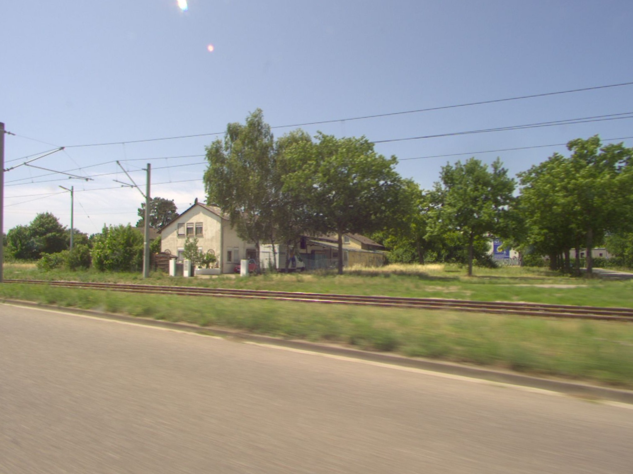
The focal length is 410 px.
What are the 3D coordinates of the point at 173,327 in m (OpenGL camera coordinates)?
(-2.77, -1.69, -7.76)

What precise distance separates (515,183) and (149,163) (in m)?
27.6

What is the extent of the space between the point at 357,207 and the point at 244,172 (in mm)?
9197

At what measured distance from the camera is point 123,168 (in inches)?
946

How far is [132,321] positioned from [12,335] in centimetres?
208

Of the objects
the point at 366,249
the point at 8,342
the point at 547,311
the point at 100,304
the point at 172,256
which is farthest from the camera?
the point at 366,249

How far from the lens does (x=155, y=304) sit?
9141 millimetres

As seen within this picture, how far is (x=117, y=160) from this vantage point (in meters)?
23.8

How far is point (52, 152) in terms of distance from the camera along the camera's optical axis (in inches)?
798

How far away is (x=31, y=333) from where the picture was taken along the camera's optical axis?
7.28 meters

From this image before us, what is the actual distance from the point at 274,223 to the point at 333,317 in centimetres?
2510

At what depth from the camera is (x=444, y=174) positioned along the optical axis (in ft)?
121

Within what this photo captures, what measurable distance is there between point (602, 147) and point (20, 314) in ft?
140

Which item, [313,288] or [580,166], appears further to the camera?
[580,166]

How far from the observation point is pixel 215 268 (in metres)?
40.7

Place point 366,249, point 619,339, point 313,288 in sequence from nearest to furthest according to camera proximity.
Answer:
point 619,339 → point 313,288 → point 366,249

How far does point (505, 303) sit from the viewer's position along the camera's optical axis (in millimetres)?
15829

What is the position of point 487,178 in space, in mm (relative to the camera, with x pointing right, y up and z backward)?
(15737, 5206, -38111)

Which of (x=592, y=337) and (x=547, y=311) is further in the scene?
(x=547, y=311)

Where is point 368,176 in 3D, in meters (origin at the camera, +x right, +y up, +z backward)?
(3.53, 3.97, -28.21)

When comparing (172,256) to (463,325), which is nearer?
(463,325)

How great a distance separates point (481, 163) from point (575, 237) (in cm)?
1711

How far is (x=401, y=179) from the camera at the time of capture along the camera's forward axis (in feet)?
108
